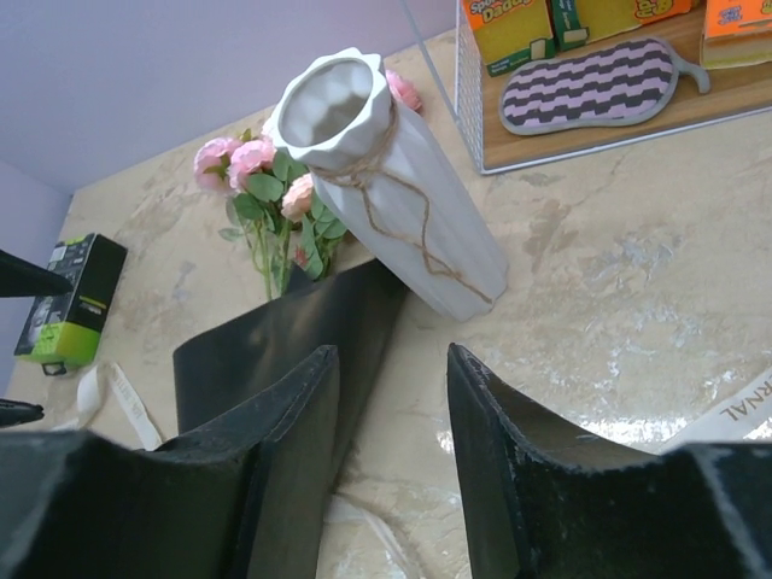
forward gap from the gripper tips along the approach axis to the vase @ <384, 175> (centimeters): 13.3
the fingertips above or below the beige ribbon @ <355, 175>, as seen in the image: below
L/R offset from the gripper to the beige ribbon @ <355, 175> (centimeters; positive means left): +2.0
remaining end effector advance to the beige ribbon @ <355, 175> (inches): 5.1
